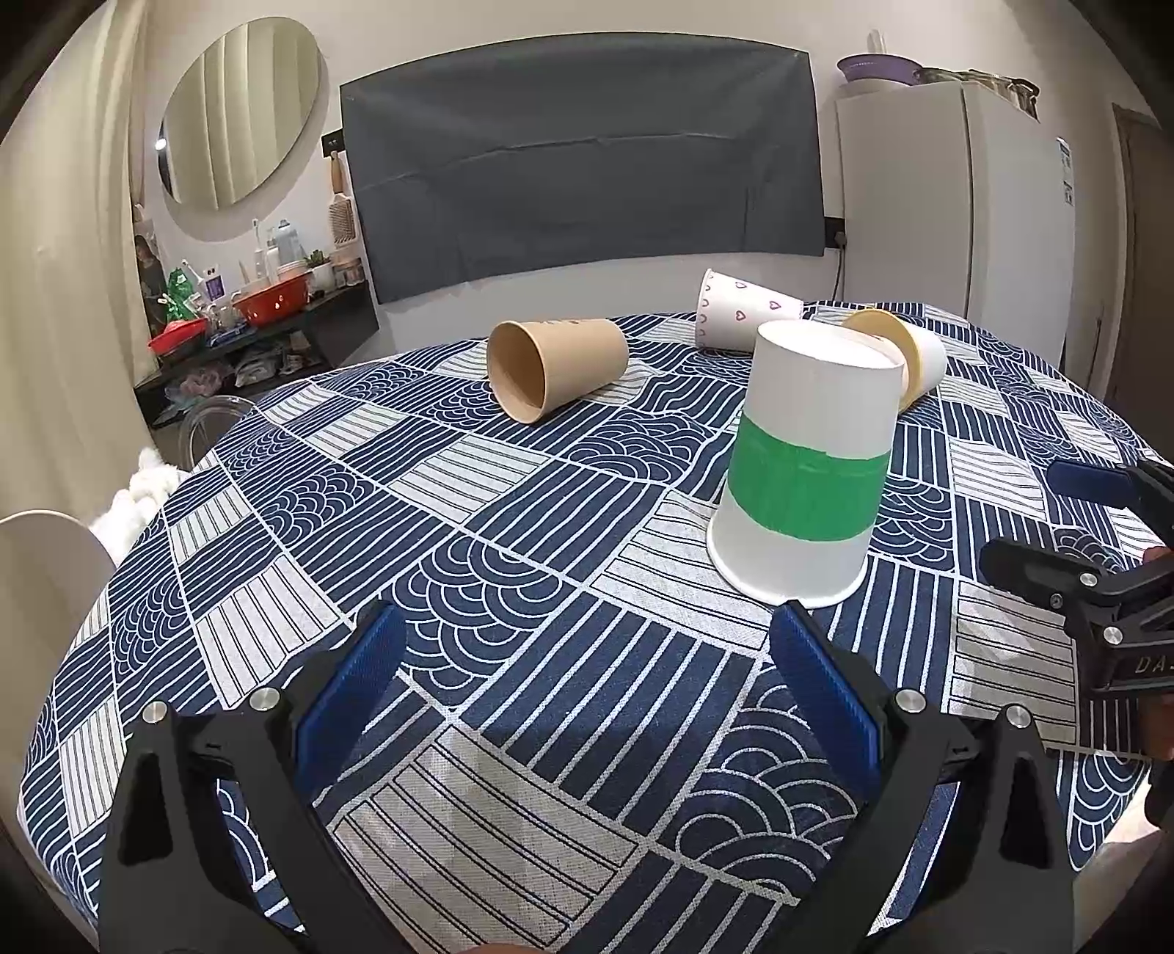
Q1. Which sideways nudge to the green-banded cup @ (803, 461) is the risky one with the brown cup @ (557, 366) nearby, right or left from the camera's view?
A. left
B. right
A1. A. left

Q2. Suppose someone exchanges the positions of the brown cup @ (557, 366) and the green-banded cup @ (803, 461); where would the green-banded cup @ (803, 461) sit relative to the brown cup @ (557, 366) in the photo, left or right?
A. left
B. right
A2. A. left

